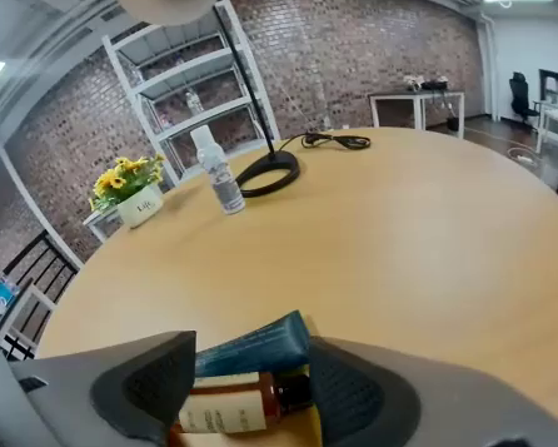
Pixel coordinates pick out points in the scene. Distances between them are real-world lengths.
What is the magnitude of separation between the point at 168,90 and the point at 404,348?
2329 mm

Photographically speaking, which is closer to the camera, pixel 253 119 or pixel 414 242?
pixel 414 242

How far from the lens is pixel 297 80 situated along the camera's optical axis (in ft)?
6.51

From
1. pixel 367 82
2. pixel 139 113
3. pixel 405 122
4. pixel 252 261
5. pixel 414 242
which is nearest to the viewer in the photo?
pixel 414 242

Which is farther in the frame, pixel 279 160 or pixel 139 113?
pixel 139 113

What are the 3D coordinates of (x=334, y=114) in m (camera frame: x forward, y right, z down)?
(2.285, 0.739, -1.413)

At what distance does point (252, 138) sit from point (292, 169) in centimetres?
201.3

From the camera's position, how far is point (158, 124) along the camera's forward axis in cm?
168.2

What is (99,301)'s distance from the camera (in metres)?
0.21

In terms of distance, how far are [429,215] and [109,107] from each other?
8.927 feet

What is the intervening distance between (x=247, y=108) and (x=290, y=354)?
7.672 feet

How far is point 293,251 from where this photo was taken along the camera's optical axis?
196 mm

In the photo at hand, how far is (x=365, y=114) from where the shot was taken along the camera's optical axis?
239.2cm

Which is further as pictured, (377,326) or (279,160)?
(279,160)

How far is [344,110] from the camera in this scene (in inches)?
90.36

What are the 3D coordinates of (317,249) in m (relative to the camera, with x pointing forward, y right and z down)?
(0.188, 0.039, 0.026)

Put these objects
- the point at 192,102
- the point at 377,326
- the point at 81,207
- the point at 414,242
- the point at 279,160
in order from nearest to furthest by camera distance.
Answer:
1. the point at 377,326
2. the point at 414,242
3. the point at 279,160
4. the point at 192,102
5. the point at 81,207

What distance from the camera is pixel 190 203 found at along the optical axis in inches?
16.90

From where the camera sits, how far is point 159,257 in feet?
0.88

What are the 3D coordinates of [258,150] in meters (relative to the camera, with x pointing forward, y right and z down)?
(0.686, -0.073, -0.273)

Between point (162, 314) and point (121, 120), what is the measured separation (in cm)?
248.5

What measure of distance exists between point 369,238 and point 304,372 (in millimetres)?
135

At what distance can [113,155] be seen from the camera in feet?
5.51
